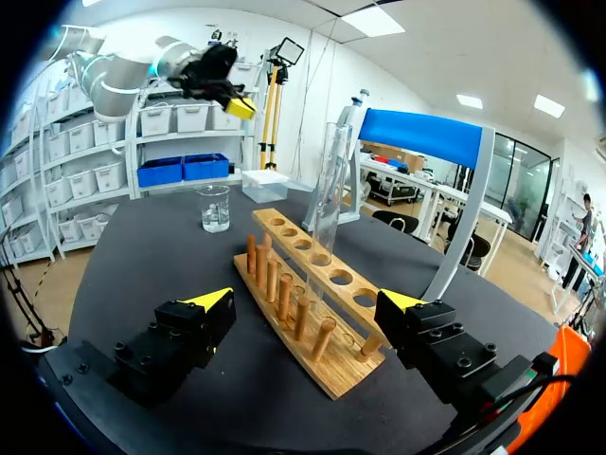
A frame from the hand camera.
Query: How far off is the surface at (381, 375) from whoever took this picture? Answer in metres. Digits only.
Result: 0.15
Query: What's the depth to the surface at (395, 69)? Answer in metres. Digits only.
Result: 2.73
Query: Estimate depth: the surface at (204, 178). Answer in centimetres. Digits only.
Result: 153
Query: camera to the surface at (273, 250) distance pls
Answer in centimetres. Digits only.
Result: 32
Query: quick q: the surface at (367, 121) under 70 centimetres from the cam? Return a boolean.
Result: true
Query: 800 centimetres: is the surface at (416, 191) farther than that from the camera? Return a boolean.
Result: false
